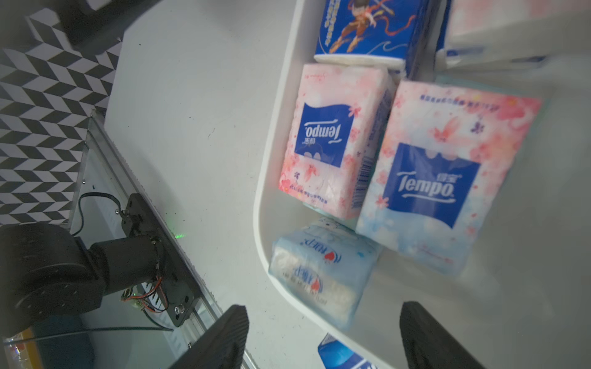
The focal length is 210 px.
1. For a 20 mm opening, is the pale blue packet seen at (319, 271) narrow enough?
no
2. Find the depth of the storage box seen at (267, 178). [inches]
4.6 in
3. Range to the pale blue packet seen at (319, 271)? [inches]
3.8 in
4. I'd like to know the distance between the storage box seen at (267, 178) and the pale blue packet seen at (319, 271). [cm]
5.4 cm
